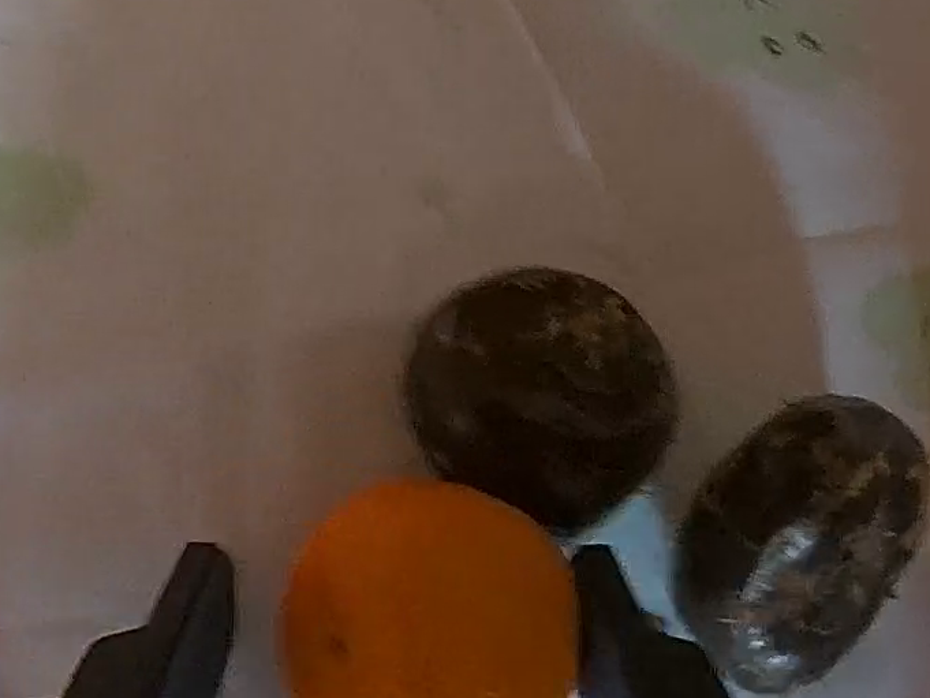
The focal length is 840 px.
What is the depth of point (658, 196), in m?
0.17
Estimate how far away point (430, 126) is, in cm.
16.9
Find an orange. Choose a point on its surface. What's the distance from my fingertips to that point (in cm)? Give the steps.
Where the fingertips would meet: pixel (392, 559), depth ≈ 13.1 cm
Orange: pixel (426, 613), depth ≈ 9.2 cm
Ahead = object depth − fingertip depth = 9.2 − 13.1 = -3.9 cm
Right of the fingertips ≈ 0.4 cm
Down from the fingertips ≈ -0.4 cm
Total distance = √(ahead² + right² + down²) = √((-3.9)² + 0.4² + (-0.4)²) = 3.9 cm
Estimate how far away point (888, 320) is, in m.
0.16
